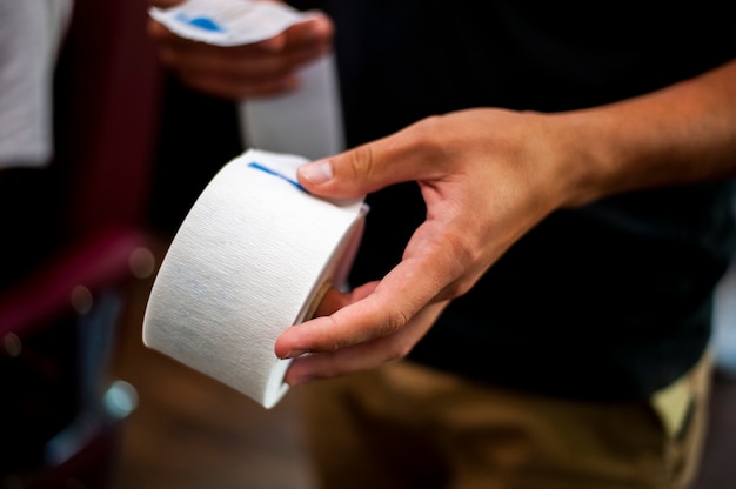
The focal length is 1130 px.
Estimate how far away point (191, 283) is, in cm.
52.2
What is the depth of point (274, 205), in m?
0.531
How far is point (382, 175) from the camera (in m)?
0.541
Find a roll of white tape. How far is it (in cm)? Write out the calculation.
Location: (249, 272)
Edges: (195, 368), (306, 159)
Size in the image = √((306 - 195)² + (368 - 159)²) = 237 px
Real size ≈ 11.0 cm
Depth = focal length · real size / size in the image = 1130 · 11.0 / 237 = 52.4 cm
